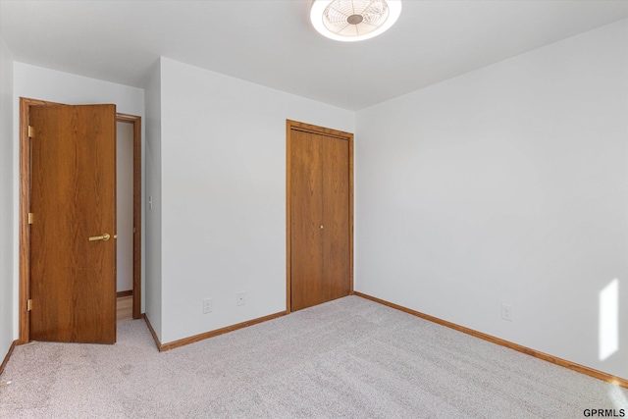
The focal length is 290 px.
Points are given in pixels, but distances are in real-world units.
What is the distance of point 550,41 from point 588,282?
5.83 ft

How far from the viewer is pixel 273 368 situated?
2.14 m

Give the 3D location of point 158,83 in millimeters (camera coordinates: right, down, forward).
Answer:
(-1295, -1046, 2422)

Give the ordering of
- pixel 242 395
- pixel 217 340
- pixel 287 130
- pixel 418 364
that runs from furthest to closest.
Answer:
1. pixel 287 130
2. pixel 217 340
3. pixel 418 364
4. pixel 242 395

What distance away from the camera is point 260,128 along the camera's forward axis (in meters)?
2.97

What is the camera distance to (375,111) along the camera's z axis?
3.58 meters

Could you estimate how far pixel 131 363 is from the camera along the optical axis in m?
2.19

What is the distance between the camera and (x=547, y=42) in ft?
7.14

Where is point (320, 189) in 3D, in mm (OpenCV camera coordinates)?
(78, -239, 3547)

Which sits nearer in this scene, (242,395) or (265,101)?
(242,395)

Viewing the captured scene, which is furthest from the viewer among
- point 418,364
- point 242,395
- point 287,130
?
point 287,130

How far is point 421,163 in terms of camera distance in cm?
311

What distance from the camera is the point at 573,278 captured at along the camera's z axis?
213 centimetres

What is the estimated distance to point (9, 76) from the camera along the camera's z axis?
7.63 feet

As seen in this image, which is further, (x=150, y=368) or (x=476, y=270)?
(x=476, y=270)

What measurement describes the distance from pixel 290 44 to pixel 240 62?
0.53 metres

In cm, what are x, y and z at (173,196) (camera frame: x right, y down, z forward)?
(-119, -11, 245)

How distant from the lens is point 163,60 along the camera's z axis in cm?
237

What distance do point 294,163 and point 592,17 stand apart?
2565 millimetres

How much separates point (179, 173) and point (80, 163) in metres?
0.88

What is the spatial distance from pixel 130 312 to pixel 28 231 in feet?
4.25

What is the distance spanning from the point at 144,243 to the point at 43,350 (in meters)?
1.12

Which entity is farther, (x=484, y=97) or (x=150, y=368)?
(x=484, y=97)
